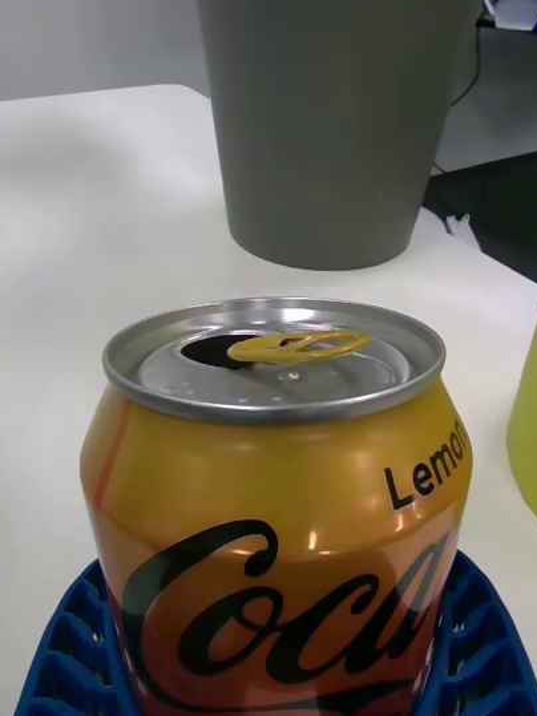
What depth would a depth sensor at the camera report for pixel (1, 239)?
43.8 cm

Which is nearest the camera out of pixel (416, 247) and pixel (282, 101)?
pixel (282, 101)

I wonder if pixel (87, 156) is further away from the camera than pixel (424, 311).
yes

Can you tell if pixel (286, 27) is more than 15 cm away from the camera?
yes

